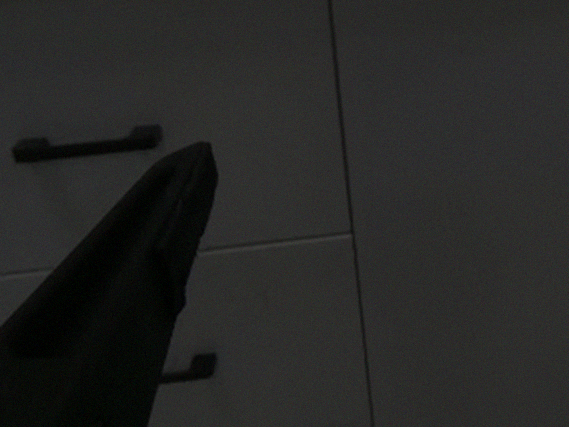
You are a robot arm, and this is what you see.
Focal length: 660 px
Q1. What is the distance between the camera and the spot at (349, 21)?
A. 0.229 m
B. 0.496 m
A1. B.

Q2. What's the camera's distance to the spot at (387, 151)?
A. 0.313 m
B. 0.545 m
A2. B.

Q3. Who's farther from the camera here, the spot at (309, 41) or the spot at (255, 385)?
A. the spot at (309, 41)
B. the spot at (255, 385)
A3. B.

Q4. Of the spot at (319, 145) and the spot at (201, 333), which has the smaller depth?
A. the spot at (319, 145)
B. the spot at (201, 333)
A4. A.

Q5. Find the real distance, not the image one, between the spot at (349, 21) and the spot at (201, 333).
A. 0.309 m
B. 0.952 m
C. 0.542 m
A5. A.

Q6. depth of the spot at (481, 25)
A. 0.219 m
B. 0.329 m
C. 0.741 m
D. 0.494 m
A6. D.

